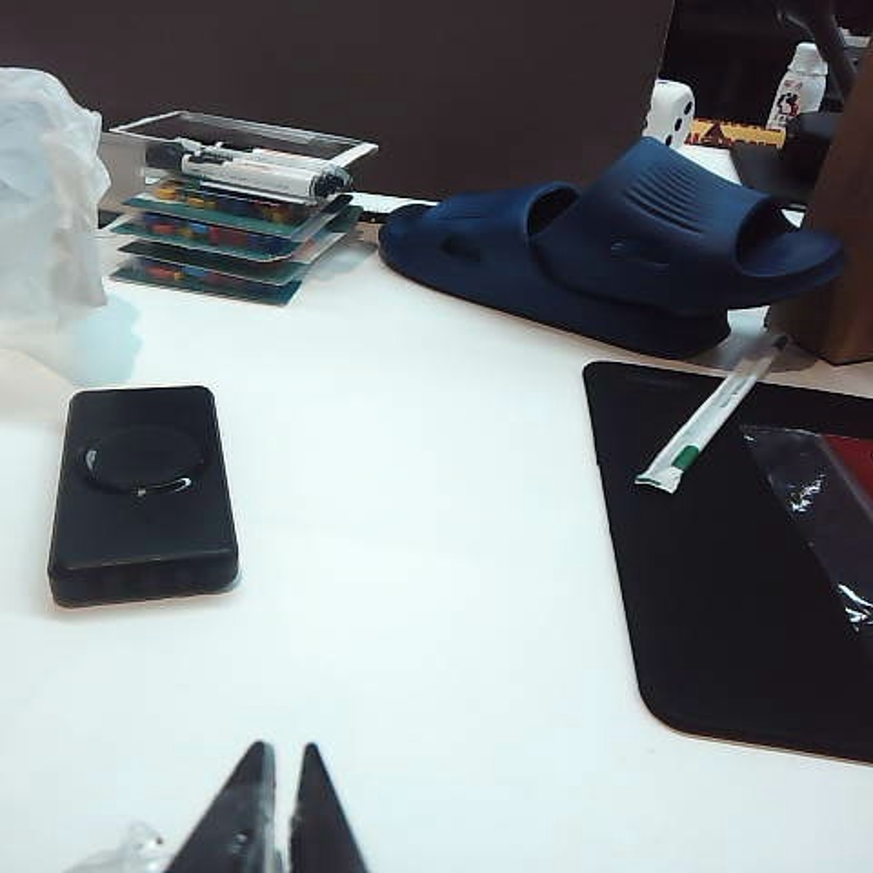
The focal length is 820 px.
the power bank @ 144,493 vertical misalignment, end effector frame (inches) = down by 4.6
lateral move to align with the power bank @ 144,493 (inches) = left by 3.3
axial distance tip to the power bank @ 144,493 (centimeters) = 21.5
